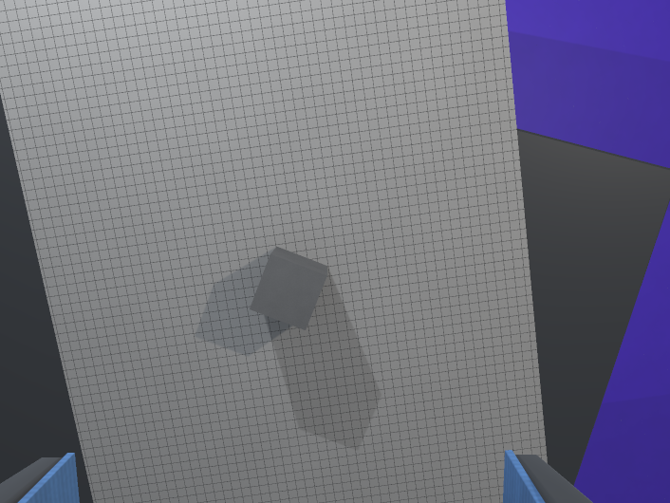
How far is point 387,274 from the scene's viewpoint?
43.3cm

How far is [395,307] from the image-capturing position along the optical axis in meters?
0.44

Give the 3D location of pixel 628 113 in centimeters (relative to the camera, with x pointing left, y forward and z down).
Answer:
(-68.7, 116.6, -32.3)

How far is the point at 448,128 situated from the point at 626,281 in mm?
207

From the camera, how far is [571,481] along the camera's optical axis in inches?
18.14

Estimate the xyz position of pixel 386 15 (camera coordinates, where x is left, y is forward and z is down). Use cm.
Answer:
(-4.2, 40.4, -19.1)

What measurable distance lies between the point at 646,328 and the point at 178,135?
125.5 centimetres

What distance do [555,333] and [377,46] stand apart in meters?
0.29

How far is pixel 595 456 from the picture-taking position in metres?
1.28

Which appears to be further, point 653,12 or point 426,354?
point 653,12

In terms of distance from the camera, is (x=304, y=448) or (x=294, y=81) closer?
(x=294, y=81)

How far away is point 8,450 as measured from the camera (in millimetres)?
452

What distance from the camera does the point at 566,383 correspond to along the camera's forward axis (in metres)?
0.45

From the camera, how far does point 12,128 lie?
414mm

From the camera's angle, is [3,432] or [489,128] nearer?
[489,128]

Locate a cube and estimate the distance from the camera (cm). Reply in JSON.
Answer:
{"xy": [289, 288], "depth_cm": 38.6}

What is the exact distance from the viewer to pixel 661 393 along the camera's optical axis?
1.26 m

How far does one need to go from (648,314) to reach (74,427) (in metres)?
1.28
